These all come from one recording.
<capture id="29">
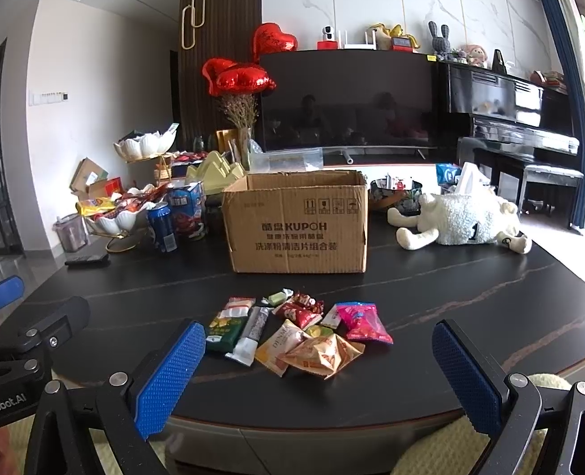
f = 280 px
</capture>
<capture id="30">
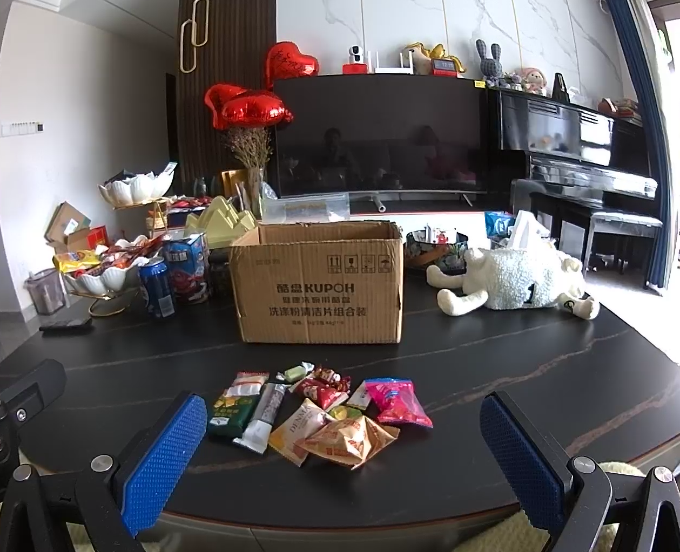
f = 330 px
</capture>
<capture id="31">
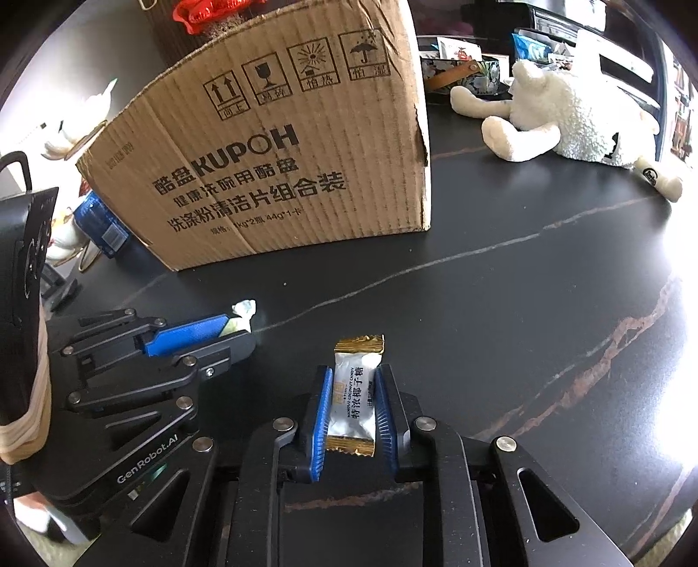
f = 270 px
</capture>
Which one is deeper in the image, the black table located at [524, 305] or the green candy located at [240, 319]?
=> green candy
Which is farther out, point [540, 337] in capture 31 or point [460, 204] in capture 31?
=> point [460, 204] in capture 31
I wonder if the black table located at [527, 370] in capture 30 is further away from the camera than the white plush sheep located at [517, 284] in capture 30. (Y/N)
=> N
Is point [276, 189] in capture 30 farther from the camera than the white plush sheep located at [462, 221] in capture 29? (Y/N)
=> Y
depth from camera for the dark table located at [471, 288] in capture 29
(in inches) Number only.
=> 15
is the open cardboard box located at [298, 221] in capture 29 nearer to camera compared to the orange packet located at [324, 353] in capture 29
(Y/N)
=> N
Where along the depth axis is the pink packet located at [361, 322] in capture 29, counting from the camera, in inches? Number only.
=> 12
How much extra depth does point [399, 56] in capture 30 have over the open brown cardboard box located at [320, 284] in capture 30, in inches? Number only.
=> 50
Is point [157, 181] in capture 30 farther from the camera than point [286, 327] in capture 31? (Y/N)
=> Y
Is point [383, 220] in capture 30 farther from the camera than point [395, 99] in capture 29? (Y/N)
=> N
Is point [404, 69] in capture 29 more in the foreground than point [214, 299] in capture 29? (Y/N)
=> N
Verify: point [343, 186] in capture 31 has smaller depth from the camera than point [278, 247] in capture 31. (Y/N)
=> Y
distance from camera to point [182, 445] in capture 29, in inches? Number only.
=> 11
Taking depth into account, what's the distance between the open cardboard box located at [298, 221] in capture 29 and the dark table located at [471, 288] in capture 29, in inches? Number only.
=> 12
